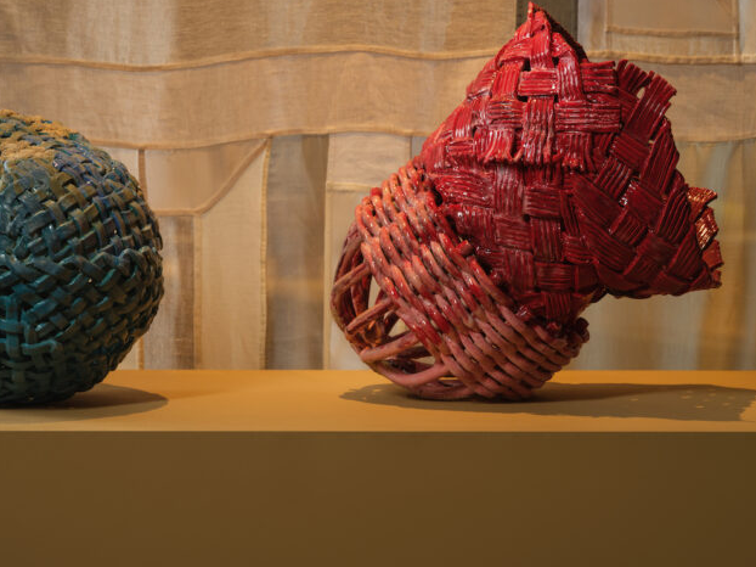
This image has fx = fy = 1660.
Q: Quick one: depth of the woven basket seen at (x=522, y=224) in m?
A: 2.1 m.
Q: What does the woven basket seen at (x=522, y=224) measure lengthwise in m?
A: 0.5 m.
